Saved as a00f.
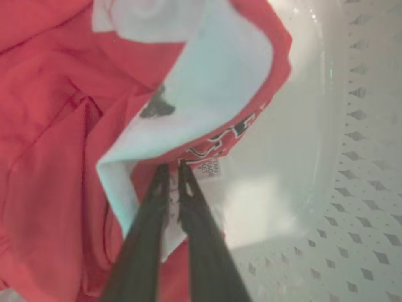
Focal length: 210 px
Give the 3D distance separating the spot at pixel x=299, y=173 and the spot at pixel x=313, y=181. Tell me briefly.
Around 0.009 m, point to point.
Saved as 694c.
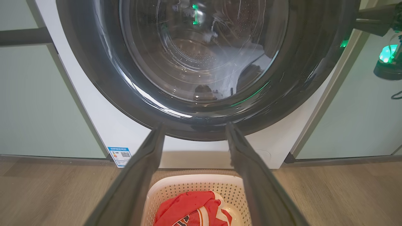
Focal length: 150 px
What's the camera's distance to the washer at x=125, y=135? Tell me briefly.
0.462 m or so.
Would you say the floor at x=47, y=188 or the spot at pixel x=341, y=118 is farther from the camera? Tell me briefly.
The floor at x=47, y=188, it's more distant.
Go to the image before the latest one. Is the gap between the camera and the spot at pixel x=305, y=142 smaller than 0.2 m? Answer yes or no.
yes
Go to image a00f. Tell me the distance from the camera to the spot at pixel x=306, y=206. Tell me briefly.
It's roughly 0.147 m from the lens.
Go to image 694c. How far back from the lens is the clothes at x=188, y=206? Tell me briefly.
Looks like 0.409 m.
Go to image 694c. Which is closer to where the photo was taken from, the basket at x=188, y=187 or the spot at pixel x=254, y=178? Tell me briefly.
Should be the spot at pixel x=254, y=178.
